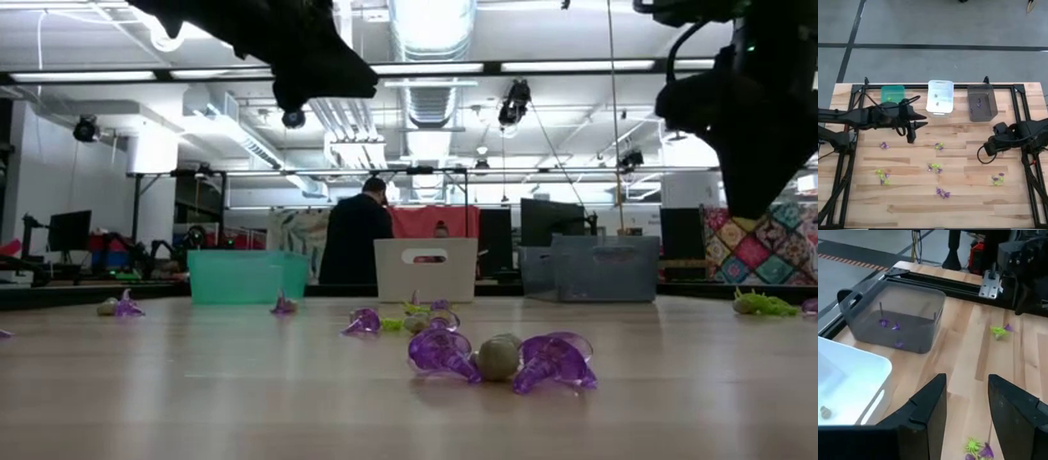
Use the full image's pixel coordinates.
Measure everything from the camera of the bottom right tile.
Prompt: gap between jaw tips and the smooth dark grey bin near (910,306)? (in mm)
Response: Close to 443 millimetres.

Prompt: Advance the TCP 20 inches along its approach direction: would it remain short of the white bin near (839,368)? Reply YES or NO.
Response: NO

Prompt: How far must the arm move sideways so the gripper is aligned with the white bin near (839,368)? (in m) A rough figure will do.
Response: Estimate: 0.21 metres to the left.

